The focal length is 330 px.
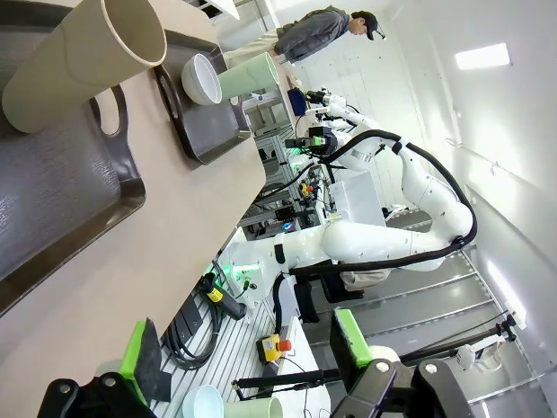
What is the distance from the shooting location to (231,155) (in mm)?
810

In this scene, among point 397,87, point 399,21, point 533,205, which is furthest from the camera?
point 397,87

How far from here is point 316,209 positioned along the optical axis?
8.352ft

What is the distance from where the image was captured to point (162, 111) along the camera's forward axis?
1.760 ft

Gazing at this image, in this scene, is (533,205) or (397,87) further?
(397,87)

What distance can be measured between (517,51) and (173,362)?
3.140 m

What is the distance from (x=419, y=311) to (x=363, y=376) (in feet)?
14.838

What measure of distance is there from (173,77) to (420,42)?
459.8cm

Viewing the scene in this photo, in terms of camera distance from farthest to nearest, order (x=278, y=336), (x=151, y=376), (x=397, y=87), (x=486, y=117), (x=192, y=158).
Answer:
(x=397, y=87)
(x=486, y=117)
(x=278, y=336)
(x=192, y=158)
(x=151, y=376)

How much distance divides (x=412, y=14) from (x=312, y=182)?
318.9 centimetres

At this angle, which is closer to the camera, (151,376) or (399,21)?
(151,376)

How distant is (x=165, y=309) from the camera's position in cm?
41.7

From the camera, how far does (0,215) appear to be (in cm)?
20.9

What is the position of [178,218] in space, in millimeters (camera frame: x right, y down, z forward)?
(-162, 16, 512)

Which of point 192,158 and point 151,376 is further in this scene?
point 192,158

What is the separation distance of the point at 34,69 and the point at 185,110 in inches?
16.67

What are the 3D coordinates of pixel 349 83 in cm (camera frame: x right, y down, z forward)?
(123.7, -219.8, 533.2)

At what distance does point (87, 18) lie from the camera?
0.569 ft

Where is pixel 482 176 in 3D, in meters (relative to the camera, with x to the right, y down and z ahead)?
(2.571, -0.416, 3.537)

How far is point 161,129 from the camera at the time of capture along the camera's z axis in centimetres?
52.2

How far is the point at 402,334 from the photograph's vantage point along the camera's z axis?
380.7 cm

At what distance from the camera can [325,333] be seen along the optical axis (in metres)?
3.638

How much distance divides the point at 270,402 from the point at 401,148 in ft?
2.647
